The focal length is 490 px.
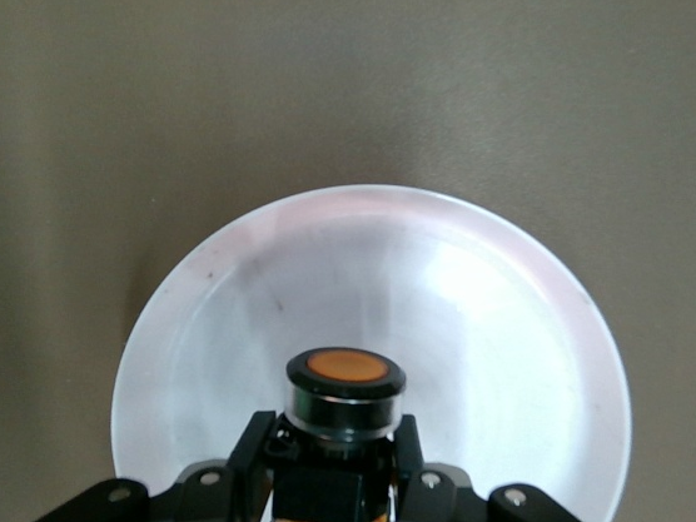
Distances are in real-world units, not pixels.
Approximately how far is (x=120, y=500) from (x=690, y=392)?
0.651ft

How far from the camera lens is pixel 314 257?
0.174m

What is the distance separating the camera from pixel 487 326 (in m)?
0.175

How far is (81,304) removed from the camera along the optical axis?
0.602 feet

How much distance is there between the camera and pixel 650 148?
0.168 metres

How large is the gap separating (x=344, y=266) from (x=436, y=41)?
0.275 feet

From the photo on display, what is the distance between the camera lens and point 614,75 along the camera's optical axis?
0.165m

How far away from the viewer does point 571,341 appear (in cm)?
17.0

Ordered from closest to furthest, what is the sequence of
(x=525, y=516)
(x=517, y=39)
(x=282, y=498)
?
(x=525, y=516) → (x=282, y=498) → (x=517, y=39)

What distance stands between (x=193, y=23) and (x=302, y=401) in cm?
13.1

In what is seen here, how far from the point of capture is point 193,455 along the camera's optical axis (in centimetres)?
18.6

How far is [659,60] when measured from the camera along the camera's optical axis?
0.538 ft

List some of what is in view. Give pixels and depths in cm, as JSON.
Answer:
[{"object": "plate", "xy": [491, 303], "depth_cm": 17.3}, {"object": "orange switch", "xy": [344, 384], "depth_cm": 13.4}]

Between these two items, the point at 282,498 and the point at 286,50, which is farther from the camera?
the point at 286,50

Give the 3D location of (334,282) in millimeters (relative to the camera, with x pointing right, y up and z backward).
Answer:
(-5, -8, -176)

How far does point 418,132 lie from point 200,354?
0.113 metres

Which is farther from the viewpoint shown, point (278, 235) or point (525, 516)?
point (278, 235)

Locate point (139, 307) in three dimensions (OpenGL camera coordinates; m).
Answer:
(-0.078, -0.017, -0.183)
